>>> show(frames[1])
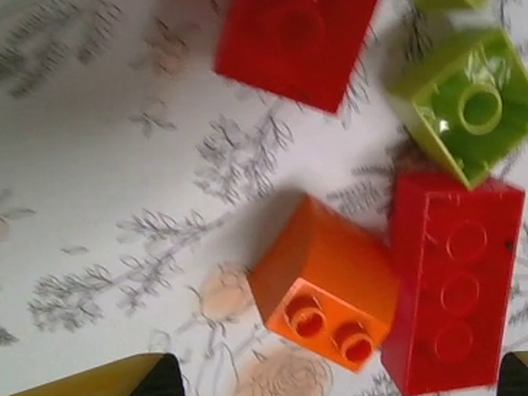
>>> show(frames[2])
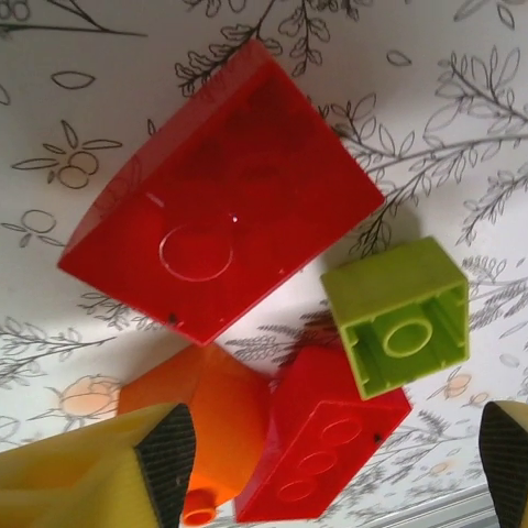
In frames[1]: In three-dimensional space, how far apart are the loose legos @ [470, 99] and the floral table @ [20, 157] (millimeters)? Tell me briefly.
Roughly 118 millimetres in a straight line.
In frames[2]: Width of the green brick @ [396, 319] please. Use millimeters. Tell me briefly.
32 millimetres
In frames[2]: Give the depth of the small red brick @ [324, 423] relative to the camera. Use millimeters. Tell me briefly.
Looks like 118 millimetres.
